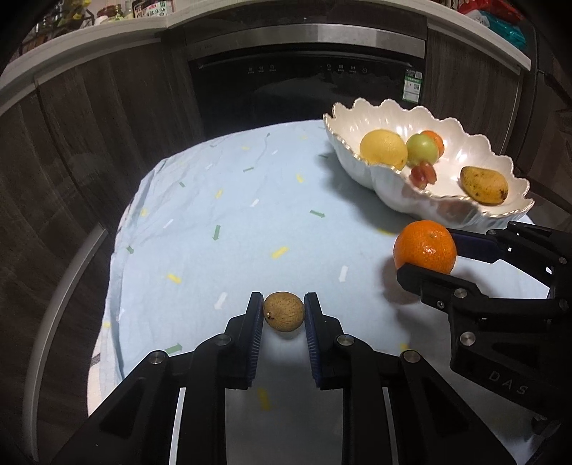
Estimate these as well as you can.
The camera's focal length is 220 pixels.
Query: Can you measure the pale blue cloth near <222, 200> to the surface at <309, 85>? Report lengths in centimeters. No need to be exact. Leave out the unit.
Result: 40
Query: Looking at this photo, what's the depth of the black built-in appliance near <304, 82>? Report lengths in centimeters. No need to be exact. Leave out the unit.
Result: 42
Query: What is the distance between the camera and the pale blue cloth near <222, 200>? Report lengths in centimeters. No need to be exact. Leave out the unit.
Result: 23
Query: distance the green-and-white label near <411, 85> and the surface at <192, 76>
Report lengths in centimeters. No need to be exact. Leave out the unit.
Result: 56
Query: Quick one: the surface at <388, 143> nearer the lens than the green-and-white label near <411, 85>?
Result: Yes.
Query: How much further from the camera does the surface at <192, 76> appear to be than the surface at <221, 378>? Report lengths in centimeters. No need to be exact. Leave out the unit.
Result: 36
Query: Estimate how far from the lens the surface at <251, 108> is. Report lengths in centimeters. No need to be exact. Leave out the unit.
Result: 50
Query: Next: depth of the surface at <309, 85> minus depth of the surface at <255, 215>. Report lengths in centimeters. No need to be exact. Leave out the unit.
Result: 21
